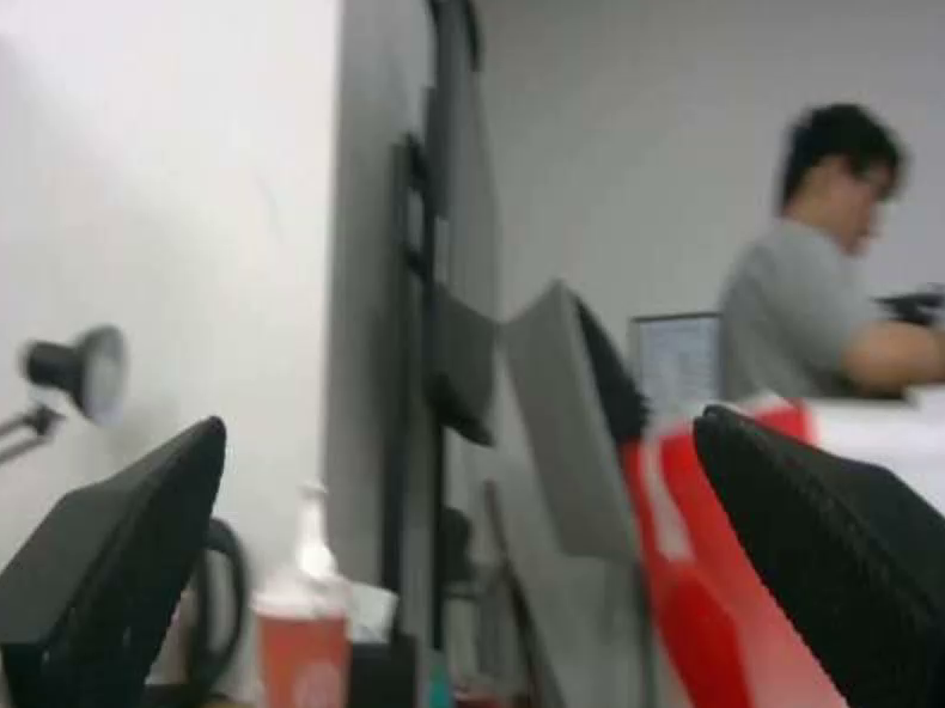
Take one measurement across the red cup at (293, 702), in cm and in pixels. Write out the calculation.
Actual size ≈ 7.1 cm
Endpoints: (258, 702), (345, 702)
Apparent size = 345 − 258 = 87 px
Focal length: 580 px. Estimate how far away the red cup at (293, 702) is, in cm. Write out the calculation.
Distance = focal length × actual size ÷ apparent size = 580 × 7.1 ÷ 87 = 47.3 cm
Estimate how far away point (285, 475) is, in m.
1.01
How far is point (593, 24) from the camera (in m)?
3.53
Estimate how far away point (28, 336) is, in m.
1.17
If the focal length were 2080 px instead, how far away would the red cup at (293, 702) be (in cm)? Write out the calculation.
Distance = focal length × actual size ÷ apparent size = 2080 × 7.1 ÷ 87 = 169.7 cm
